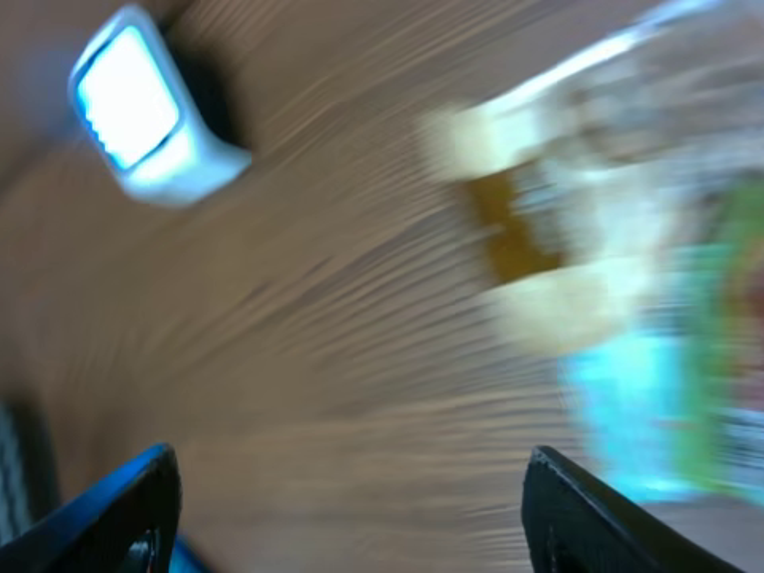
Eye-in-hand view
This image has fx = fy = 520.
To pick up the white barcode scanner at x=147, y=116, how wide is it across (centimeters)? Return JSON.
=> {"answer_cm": 11.0}
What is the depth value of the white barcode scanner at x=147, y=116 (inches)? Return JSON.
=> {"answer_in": 15.4}
